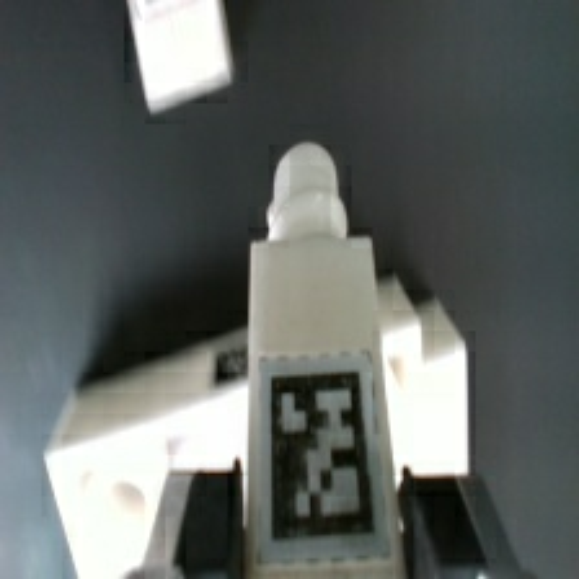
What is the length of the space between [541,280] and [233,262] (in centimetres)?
16.1

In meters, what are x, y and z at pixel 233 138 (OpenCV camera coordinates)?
(-0.027, -0.037, 0.185)

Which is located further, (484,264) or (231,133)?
(484,264)

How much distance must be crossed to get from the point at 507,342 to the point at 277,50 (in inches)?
5.90

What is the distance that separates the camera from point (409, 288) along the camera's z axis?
8.20 inches

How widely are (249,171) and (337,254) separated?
0.356 ft

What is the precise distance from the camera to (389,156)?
0.194 metres

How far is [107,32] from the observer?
17.2 cm

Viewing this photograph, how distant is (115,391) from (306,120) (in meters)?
0.116

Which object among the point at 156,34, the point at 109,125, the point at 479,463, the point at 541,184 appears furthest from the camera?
the point at 479,463

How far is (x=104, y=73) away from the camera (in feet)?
0.573

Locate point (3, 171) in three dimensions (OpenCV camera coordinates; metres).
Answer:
(-0.126, -0.028, 0.178)

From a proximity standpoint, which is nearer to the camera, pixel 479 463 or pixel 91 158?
pixel 91 158

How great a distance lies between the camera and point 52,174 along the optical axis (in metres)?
0.180

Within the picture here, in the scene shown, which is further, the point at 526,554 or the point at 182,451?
the point at 526,554

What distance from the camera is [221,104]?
0.182 metres

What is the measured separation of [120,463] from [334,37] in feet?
0.463

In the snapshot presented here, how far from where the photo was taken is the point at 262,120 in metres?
0.185

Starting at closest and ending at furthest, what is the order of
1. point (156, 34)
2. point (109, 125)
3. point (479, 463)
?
point (156, 34), point (109, 125), point (479, 463)

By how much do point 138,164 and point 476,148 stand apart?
15.9 cm

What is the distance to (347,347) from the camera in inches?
3.14

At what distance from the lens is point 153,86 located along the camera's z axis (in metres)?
0.149

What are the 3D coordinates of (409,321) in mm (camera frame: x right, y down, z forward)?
(54, 10, 191)
